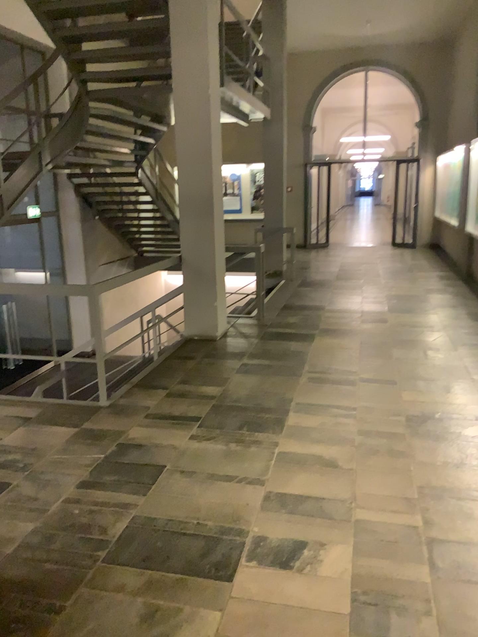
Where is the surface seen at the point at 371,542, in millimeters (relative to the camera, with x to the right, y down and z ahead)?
(586, 1018, 2324)

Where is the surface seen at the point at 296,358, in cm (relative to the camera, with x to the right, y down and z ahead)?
(52, 42, 473)

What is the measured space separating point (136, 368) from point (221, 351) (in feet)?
2.65

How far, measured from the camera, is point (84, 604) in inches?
79.0

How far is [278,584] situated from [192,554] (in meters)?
0.40

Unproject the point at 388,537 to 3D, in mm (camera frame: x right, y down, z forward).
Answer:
(671, 1009, 2354)

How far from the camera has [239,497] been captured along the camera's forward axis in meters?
2.67

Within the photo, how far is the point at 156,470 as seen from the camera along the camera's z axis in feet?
9.72

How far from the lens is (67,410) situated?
12.4ft

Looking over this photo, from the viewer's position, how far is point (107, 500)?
2.67 meters

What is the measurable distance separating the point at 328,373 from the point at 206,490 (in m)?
1.94

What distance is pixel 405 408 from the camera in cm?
373

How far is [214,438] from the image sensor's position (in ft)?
11.0

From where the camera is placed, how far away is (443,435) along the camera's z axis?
3312mm

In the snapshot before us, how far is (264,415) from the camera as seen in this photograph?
3674 millimetres

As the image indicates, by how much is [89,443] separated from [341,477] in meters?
1.56

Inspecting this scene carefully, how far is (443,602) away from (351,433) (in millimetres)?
1442

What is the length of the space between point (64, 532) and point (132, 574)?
0.46m
